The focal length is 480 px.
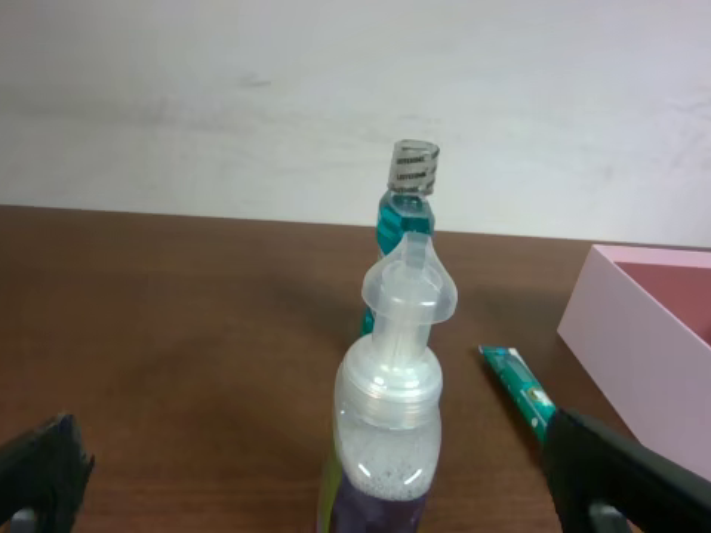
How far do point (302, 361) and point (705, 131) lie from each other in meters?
0.593

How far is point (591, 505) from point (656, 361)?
31.3cm

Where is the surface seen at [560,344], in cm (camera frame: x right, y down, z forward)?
(18.8, 7.2, 45.7)

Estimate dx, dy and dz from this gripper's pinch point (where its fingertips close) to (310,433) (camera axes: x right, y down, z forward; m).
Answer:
(-0.023, 0.079, 0.228)

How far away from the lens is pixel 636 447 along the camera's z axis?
78 millimetres

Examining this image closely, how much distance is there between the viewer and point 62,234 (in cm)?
52.5

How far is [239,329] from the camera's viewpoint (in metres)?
0.414

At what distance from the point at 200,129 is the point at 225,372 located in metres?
0.326

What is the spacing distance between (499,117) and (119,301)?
0.476 metres

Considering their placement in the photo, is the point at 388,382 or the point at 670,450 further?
the point at 670,450

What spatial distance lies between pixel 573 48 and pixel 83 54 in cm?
55.2

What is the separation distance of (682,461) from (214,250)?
0.449 m

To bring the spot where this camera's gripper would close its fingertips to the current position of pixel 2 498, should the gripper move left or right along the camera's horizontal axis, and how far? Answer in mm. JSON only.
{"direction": "left", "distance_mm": 44}

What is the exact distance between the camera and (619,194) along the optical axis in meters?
0.663

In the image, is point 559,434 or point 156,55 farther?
point 156,55

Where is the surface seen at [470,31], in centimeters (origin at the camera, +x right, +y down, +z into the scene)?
(12.7, -26.1, 54.4)

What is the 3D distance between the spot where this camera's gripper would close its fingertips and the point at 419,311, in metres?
0.091

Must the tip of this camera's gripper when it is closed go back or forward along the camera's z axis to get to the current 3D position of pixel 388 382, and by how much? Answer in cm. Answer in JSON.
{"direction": "forward", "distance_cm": 9.4}

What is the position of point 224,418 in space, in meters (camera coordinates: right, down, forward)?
(-0.091, 0.105, 0.324)

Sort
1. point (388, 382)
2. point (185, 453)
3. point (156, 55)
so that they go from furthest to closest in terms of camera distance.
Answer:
point (156, 55)
point (185, 453)
point (388, 382)

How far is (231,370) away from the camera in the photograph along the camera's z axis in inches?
14.38

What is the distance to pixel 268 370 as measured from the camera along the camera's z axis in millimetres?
371

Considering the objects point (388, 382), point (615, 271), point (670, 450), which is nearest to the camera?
point (388, 382)

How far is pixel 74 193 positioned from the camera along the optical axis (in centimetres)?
58.2

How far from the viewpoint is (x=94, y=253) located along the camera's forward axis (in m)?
0.496

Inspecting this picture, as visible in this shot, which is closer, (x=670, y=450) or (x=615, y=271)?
(x=670, y=450)

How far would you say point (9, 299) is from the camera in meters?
0.407
